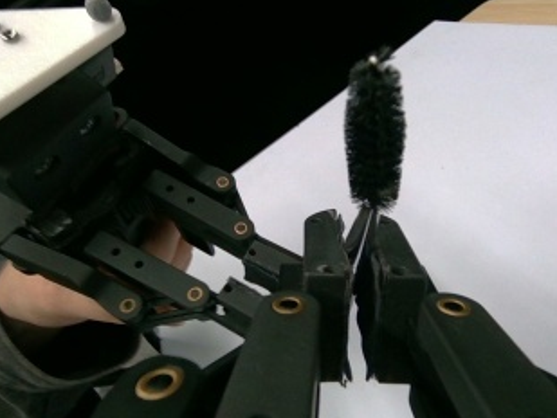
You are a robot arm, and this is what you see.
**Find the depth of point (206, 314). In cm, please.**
14.4 centimeters

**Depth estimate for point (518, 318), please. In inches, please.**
8.2 inches

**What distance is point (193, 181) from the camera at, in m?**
0.171 meters

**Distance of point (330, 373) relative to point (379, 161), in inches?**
1.8 inches

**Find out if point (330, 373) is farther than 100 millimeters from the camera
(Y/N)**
N

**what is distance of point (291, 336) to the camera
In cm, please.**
6.1 centimeters

